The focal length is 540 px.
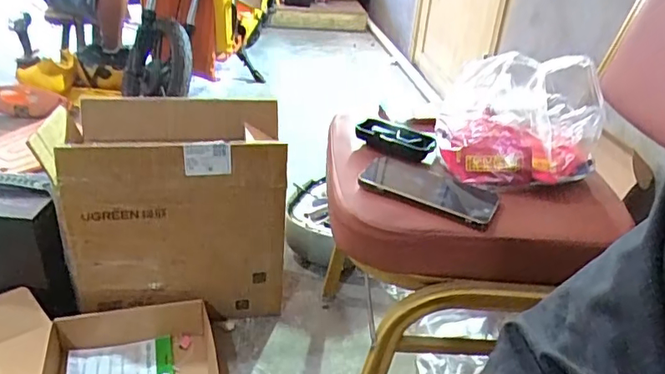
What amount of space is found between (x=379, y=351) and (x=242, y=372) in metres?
0.461

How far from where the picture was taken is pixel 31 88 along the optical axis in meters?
1.693

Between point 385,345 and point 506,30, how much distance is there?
136.5 centimetres

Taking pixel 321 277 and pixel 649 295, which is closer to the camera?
pixel 649 295

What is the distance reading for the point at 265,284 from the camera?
1116 mm

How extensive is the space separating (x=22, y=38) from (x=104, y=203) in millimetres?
1280

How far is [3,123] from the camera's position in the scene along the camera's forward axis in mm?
1721

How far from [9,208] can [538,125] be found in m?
0.845

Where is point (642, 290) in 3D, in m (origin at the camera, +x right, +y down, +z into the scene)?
(0.166, 0.056, 0.291)

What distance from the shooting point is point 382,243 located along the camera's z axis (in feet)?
2.043

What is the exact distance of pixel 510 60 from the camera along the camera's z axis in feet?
2.444

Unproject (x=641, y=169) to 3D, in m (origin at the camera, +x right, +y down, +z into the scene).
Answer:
(0.622, -0.034, 1.091)

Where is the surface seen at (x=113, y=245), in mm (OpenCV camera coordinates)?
(-383, 103, 946)

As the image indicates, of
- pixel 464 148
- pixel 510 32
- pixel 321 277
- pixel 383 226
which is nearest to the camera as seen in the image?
pixel 383 226

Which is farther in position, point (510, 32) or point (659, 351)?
point (510, 32)

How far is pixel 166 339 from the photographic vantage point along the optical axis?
1.046 metres

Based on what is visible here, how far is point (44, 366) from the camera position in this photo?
919 mm

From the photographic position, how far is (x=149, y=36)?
147.7 centimetres

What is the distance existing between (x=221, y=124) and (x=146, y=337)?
0.436 meters

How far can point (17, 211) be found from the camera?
2.953ft

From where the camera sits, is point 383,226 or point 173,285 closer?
point 383,226

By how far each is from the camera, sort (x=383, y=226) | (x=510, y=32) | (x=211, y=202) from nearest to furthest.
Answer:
(x=383, y=226) → (x=211, y=202) → (x=510, y=32)

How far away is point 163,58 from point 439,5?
1.597m
